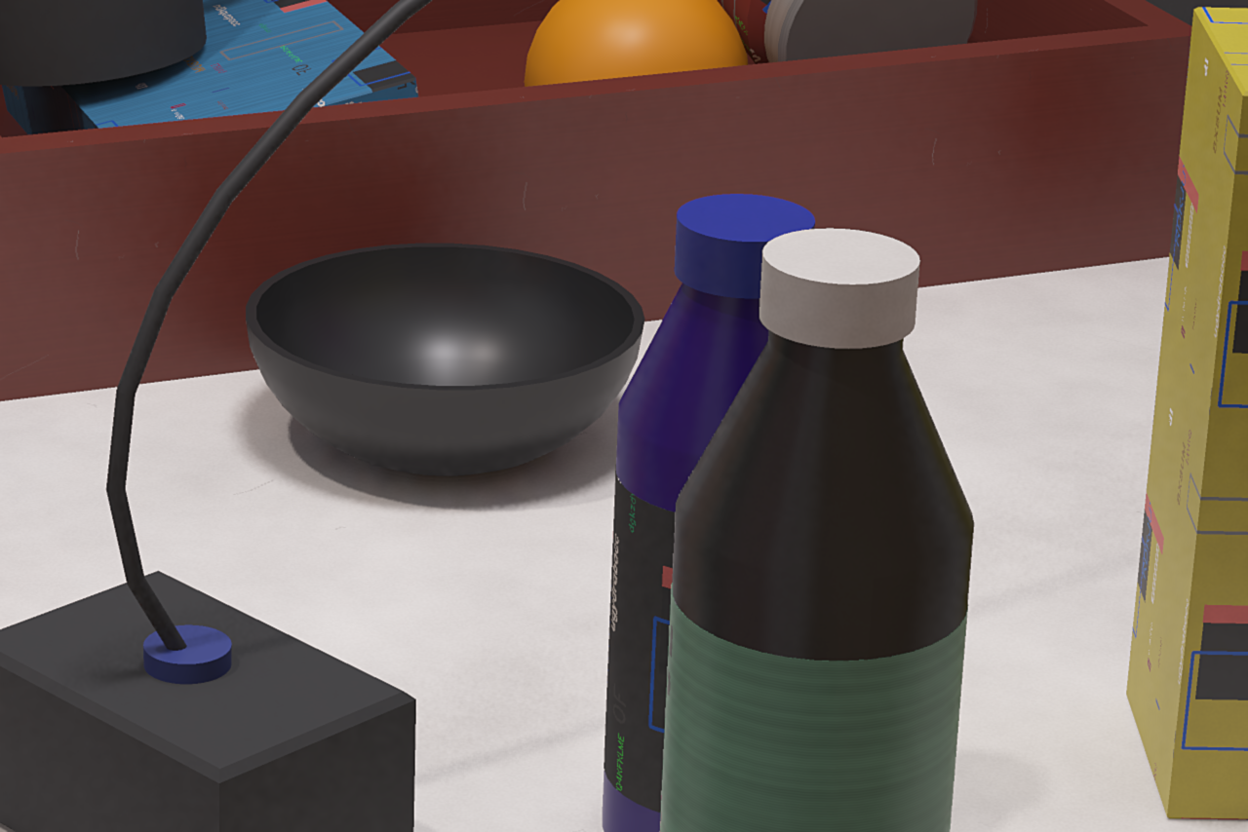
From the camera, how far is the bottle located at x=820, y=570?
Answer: 29.0 in
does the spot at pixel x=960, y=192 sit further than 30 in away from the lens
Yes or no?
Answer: Yes
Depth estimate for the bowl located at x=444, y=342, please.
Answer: 44.6 in
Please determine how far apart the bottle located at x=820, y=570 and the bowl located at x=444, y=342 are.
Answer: 16.1 in
